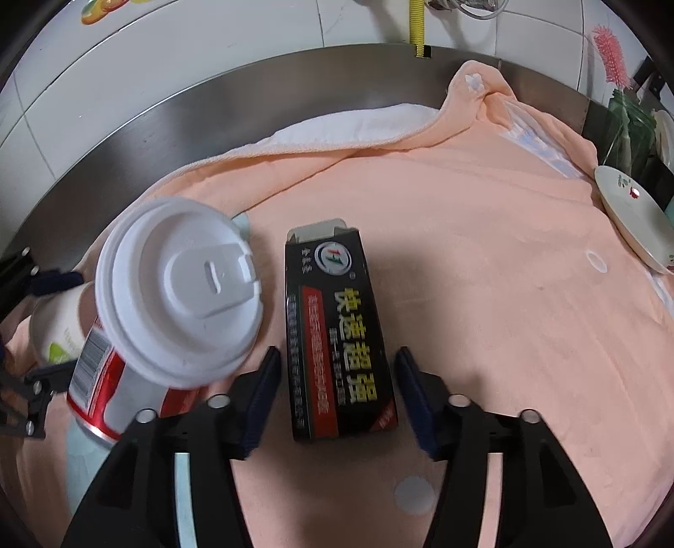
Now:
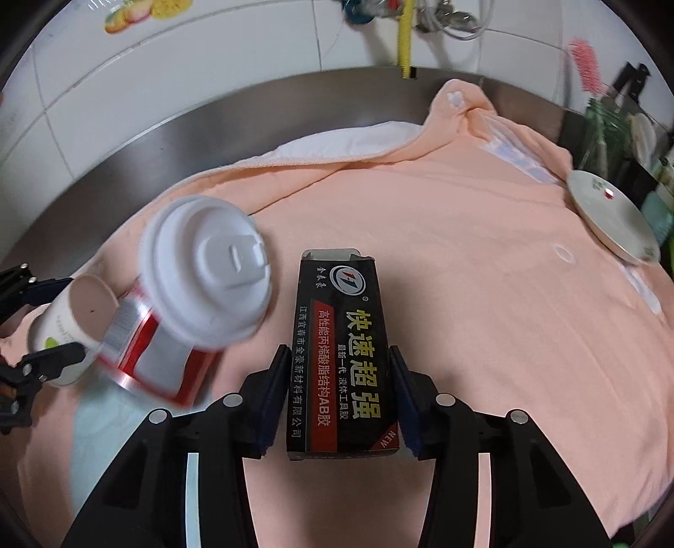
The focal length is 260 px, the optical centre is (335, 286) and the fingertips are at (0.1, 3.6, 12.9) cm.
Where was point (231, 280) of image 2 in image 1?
[209, 305]
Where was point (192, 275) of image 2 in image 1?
[156, 303]
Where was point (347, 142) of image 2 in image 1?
[355, 126]
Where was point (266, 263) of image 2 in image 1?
[255, 279]
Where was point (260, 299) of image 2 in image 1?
[249, 324]
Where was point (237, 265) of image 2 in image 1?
[217, 285]
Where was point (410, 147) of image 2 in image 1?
[426, 133]
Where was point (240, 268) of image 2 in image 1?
[220, 288]
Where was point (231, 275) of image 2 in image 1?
[208, 300]
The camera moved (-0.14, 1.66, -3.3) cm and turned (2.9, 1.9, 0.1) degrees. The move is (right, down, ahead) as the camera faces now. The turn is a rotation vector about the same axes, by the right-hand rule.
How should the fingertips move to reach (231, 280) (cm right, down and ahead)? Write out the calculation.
Match in image 1: (209, 305)
Lens distortion: small
Corrected for the turn = (209, 305) rotated by (-2.9, -1.9, -0.1) degrees = (198, 319)
Parallax in y = 319 − 280 = 39 px
Pixels from centre = 319 − 286 = 33 px
Depth = (focal length × move down − pixels from centre × move ahead) / parallax = (260 × 1.66 − 33 × (-3.3)) / 39 = (431.6 − (-108.9)) / 39 = 540.5 / 39 = 13.9 cm
Right of the camera ≈ -5.9 cm
Down from the camera ≈ -0.4 cm
Offset = (right, down, depth) − fingertips = (-5.9, -0.4, 13.9) − (0.1, 3.6, 12.9) = (-6.0, -4.0, 1.0) cm
Between the fingers? no
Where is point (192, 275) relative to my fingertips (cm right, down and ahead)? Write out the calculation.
Match in image 1: (156, 303)
Lens distortion: too large to triangulate
Depth by eye ≈ 11.2 cm
Right of the camera ≈ -7.0 cm
Down from the camera ≈ -0.5 cm
Offset = (right, down, depth) − fingertips = (-7.0, -0.5, 11.2) − (0.1, 3.6, 12.9) = (-7.1, -4.1, -1.7) cm
Between the fingers? no
